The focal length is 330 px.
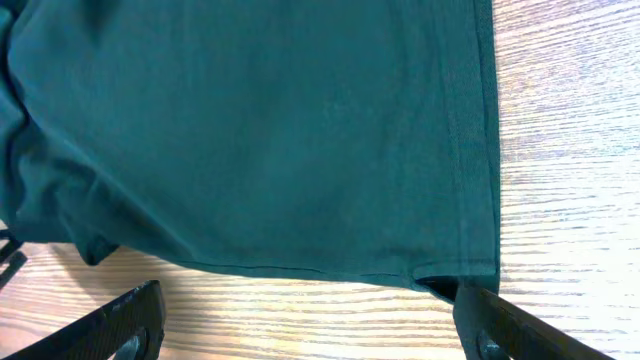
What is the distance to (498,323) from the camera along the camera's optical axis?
7.4 cm

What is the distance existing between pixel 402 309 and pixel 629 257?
13.2 cm

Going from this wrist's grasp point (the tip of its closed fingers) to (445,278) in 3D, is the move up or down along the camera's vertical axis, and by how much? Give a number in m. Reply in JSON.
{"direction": "down", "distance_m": 0.030}

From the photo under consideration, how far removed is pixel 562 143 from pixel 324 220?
5.80 inches

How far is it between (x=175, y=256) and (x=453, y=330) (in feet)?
0.782

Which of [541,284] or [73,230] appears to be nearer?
[541,284]

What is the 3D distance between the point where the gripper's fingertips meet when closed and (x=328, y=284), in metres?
0.161

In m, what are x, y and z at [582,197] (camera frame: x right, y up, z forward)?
(0.142, -0.010, 0.172)

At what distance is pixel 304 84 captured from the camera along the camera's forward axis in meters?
0.210

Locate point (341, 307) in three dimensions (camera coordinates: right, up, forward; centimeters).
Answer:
(1.9, -9.9, 25.0)

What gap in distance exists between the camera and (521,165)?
178 millimetres

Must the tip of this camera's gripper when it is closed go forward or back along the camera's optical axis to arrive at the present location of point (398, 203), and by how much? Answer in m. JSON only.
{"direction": "forward", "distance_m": 0.114}

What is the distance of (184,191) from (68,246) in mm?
207

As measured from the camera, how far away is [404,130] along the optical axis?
195mm

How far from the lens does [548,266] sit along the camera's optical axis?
188 millimetres

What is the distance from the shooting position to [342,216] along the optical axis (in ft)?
0.744

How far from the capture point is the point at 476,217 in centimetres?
19.4

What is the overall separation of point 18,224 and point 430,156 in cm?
43.0

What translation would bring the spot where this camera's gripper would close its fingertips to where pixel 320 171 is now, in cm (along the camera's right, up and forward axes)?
(0.3, 4.0, 12.8)

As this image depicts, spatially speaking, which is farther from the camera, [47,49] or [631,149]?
[47,49]

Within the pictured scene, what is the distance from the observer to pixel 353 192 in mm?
218

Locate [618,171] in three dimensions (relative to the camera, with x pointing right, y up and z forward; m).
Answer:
(0.153, 0.004, 0.163)

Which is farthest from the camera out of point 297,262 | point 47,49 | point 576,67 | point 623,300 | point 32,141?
point 32,141

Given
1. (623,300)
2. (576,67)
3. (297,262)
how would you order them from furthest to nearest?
(297,262)
(623,300)
(576,67)

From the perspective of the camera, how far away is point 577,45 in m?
0.155

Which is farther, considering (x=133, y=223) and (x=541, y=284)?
(x=133, y=223)

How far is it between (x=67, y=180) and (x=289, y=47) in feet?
0.890
